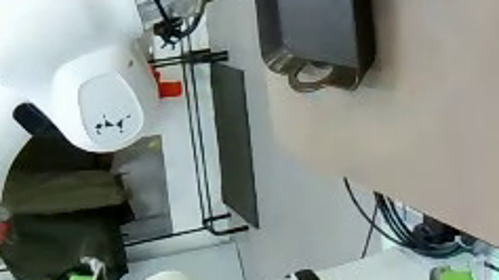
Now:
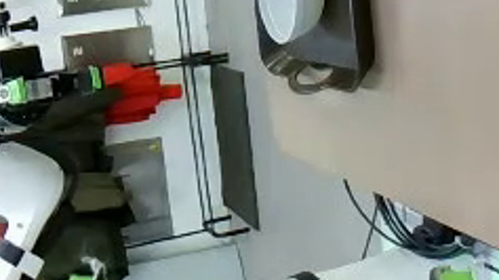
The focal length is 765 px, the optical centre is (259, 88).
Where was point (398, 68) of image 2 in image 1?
[399, 66]
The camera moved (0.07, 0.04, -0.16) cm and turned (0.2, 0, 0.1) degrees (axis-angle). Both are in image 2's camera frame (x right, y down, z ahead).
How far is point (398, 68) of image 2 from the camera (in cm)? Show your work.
Match in image 1: (399, 66)
Lens distortion: small
Corrected for the turn = (399, 66) rotated by (-0.2, 0, -0.1) degrees = (399, 68)
Shift in x = 399 - 398 = 1 px, too small to triangulate
Estimated depth: about 72.7 cm
